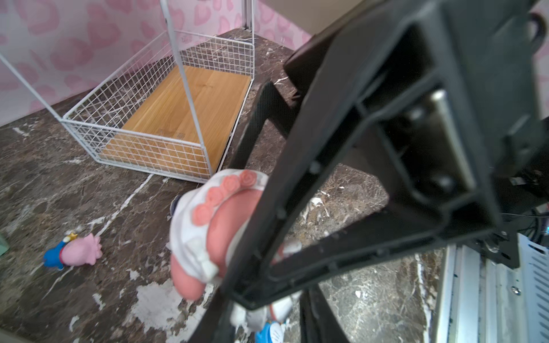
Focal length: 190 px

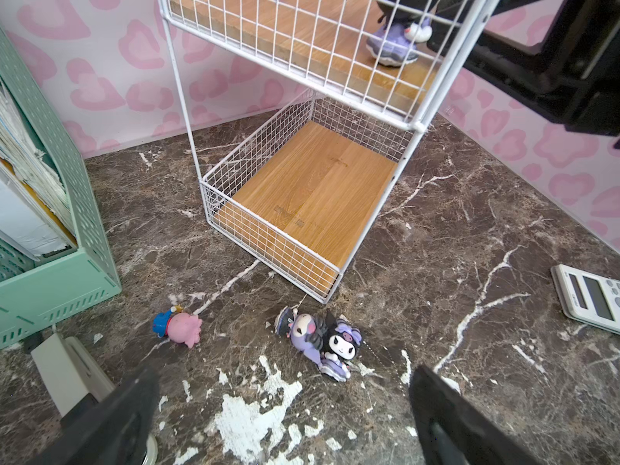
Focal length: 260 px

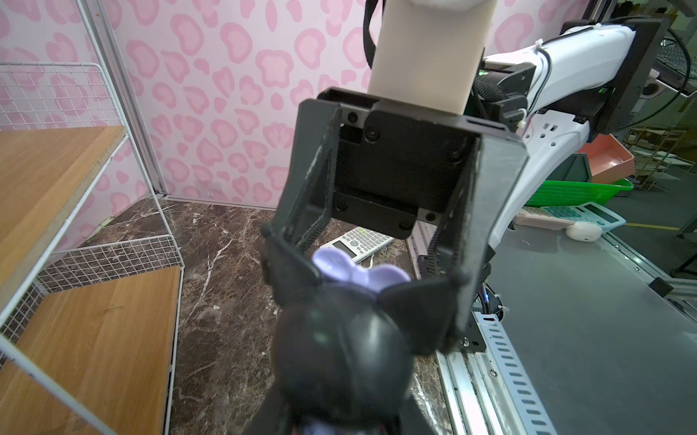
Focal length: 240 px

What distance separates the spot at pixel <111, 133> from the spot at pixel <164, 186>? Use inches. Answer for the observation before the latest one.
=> ~6.1 in.
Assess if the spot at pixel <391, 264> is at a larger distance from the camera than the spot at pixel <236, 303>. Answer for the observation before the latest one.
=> Yes.
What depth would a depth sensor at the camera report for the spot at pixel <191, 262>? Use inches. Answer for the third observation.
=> ~19.3 in.
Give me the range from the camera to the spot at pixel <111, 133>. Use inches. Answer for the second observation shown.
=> ~16.5 in.
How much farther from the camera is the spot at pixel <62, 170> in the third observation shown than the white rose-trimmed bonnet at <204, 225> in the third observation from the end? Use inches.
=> 6.4 in.
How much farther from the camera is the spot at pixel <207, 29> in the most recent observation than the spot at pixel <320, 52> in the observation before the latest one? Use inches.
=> 15.1 in.
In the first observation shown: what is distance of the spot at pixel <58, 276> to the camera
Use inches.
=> ~8.8 in.
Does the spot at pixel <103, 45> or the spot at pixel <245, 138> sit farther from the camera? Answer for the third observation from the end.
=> The spot at pixel <103, 45>.
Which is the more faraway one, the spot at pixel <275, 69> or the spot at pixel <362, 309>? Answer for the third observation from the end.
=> The spot at pixel <275, 69>.
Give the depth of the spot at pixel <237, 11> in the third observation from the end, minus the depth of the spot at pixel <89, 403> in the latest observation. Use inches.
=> 15.4 in.
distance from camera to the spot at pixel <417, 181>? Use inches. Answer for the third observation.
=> ~5.1 in.
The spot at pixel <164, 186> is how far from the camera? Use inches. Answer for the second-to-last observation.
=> ~15.3 in.
